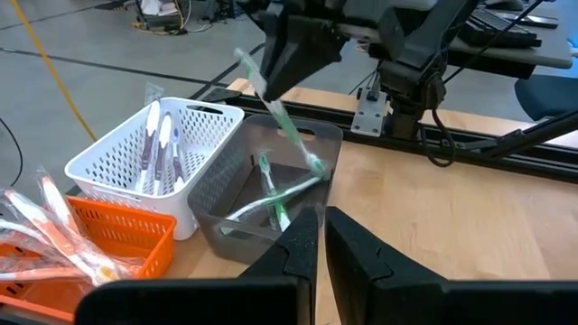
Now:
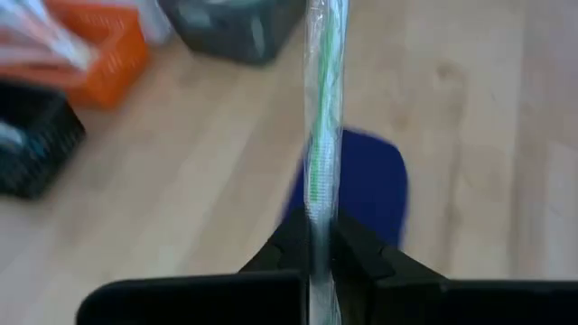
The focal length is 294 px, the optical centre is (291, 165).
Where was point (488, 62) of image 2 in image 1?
[519, 272]
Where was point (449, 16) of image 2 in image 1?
[464, 218]
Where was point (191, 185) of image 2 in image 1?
out of view
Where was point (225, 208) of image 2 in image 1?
out of view
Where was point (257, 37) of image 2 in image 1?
hidden
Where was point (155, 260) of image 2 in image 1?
out of view
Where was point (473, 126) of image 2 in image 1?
out of view
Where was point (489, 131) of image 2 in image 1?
out of view
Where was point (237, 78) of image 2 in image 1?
hidden
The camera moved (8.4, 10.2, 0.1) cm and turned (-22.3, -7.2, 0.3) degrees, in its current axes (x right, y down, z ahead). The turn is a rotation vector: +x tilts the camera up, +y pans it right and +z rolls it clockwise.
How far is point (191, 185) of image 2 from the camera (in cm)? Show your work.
Match in image 1: out of view, so can't triangulate
Estimated depth: about 26.6 cm
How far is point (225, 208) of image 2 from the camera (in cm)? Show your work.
Match in image 1: out of view, so can't triangulate
Estimated depth: about 25.3 cm
